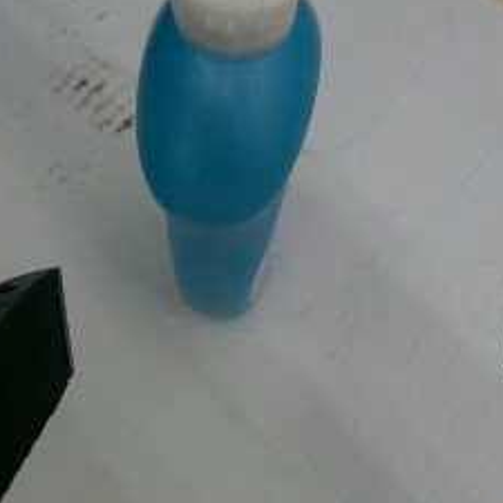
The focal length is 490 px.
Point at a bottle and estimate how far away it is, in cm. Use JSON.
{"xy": [229, 81], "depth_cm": 12.4}
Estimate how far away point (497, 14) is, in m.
0.36
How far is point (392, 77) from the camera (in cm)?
33.9
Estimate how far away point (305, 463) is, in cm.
25.5
